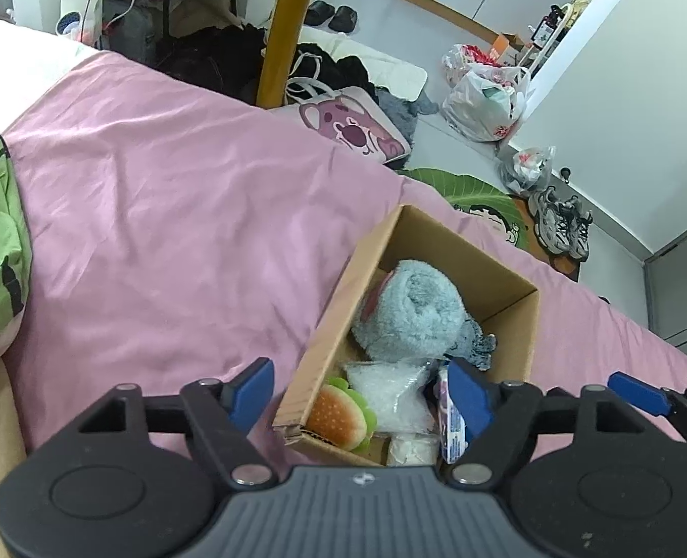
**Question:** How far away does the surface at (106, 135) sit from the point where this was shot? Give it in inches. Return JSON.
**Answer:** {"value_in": 14.2}

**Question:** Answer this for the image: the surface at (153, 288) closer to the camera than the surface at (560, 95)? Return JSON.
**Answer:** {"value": true}

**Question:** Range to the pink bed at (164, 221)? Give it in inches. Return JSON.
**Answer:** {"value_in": 13.7}

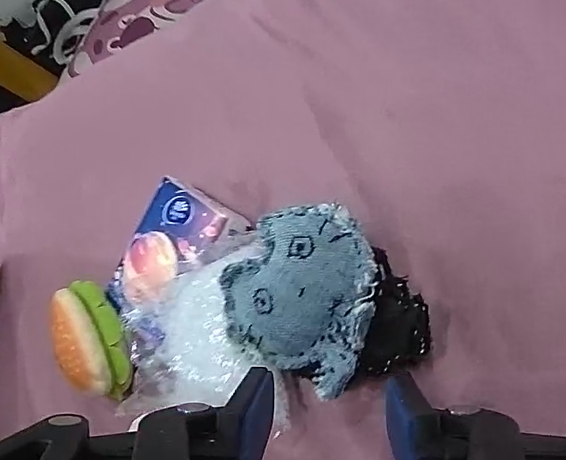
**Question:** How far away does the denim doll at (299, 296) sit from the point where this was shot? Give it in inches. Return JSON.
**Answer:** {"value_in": 8.2}

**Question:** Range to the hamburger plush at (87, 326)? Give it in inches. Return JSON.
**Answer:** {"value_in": 10.6}

